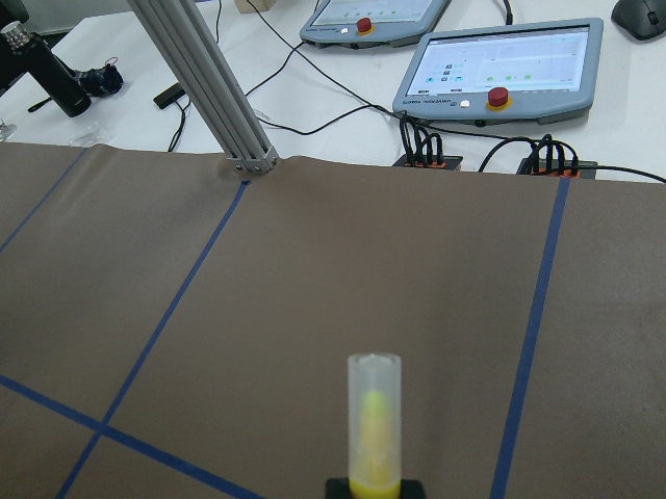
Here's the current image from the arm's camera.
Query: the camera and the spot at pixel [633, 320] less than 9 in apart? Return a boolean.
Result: false
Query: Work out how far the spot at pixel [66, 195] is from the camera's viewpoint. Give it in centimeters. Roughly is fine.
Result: 81 cm, roughly.
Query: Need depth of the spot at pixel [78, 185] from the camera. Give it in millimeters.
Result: Depth: 814 mm.
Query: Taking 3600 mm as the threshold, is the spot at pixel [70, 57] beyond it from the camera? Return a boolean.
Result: false
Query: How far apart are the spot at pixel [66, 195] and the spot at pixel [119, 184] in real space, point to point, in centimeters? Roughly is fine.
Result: Straight line: 11 cm.
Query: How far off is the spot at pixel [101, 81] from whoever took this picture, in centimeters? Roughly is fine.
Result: Its depth is about 119 cm.
